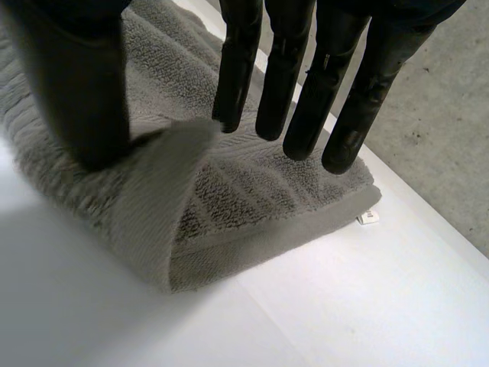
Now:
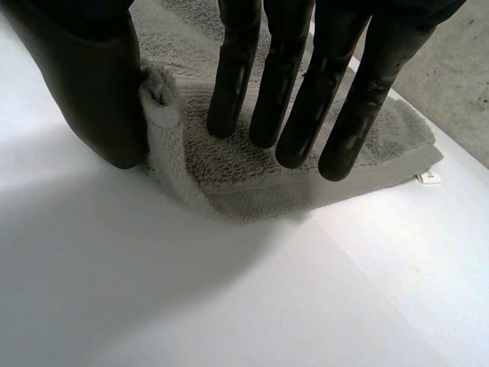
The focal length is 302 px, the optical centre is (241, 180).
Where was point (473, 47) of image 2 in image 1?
[406, 86]
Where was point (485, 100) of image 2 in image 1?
[418, 135]
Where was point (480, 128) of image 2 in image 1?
[415, 160]
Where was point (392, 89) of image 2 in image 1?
hidden
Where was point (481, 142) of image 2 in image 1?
[416, 173]
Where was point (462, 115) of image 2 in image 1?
[399, 148]
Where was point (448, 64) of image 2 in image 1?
[386, 100]
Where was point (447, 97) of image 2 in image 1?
[386, 130]
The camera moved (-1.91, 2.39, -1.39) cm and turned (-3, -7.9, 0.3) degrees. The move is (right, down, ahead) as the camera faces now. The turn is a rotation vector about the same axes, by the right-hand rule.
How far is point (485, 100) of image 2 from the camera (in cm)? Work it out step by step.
Same point in image 1: (418, 135)
Lens distortion: small
Corrected for the turn = (418, 135) rotated by (3, 7.9, -0.3) degrees = (481, 112)
Disparity in y = 112 - 100 = 12 px
Pixels from centre = 112 - 180 = -68 px
Depth = (focal length * move down - pixels from centre * move ahead) / disparity = (302 * 2.39 - (-68) * (-1.39)) / 12 = (721.78 - 94.52) / 12 = 627.26 / 12 = 52.3 cm
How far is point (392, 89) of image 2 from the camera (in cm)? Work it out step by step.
Same point in image 1: hidden, so can't triangulate
Depth ~ 59.8 cm
